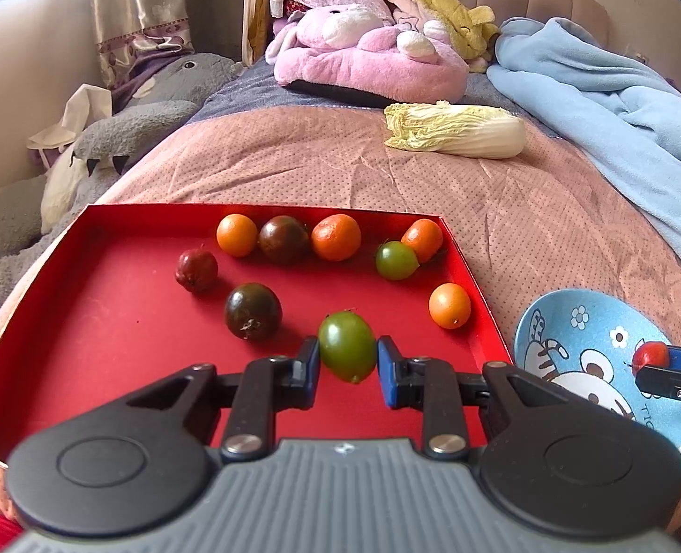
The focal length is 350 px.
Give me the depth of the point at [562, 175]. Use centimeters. 43.9 centimeters
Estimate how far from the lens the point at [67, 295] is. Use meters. 0.219 meters
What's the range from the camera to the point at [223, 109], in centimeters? 55.1 centimeters
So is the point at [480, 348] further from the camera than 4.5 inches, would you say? Yes
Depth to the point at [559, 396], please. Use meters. 0.072 meters
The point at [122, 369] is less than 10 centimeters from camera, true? No
